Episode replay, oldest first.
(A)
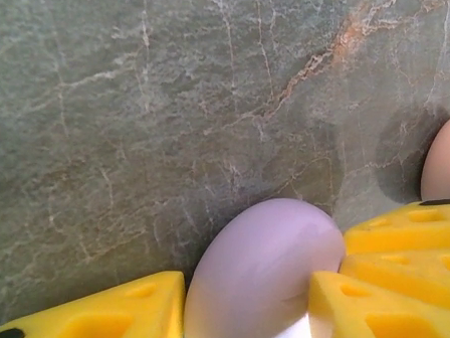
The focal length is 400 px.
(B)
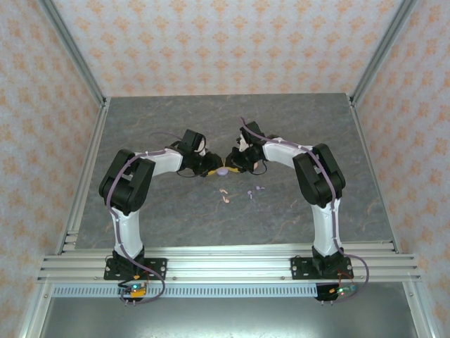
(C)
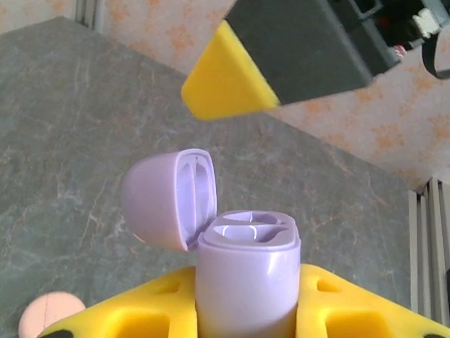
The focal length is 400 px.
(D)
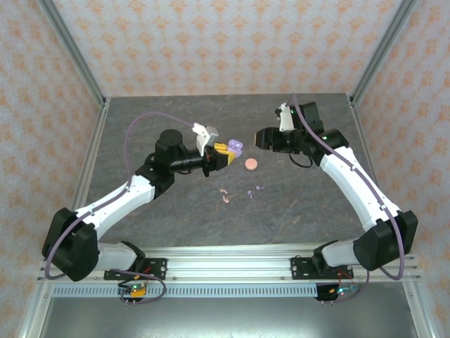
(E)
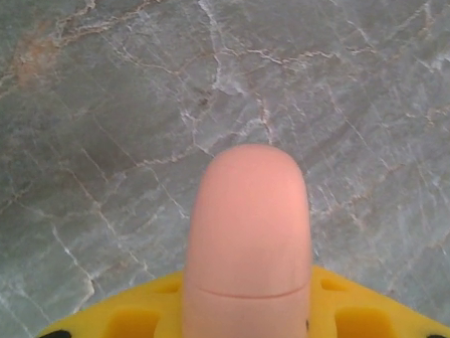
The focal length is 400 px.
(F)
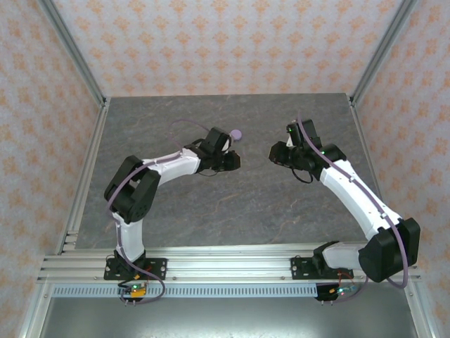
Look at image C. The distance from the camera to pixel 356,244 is 51 cm.
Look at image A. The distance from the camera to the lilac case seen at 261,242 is 9 cm.
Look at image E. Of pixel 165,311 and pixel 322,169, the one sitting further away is pixel 322,169.
